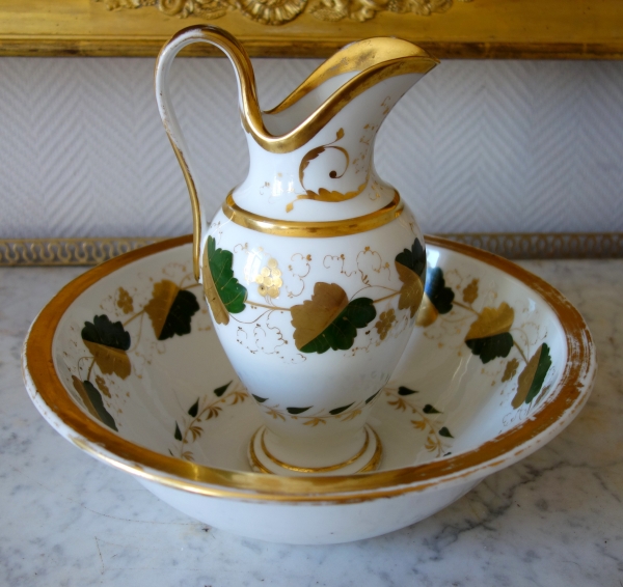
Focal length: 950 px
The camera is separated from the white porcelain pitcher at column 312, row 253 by 557 mm.
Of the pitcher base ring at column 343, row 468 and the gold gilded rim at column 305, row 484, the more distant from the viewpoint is the pitcher base ring.
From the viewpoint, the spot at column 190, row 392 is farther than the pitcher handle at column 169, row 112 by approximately 132 mm.
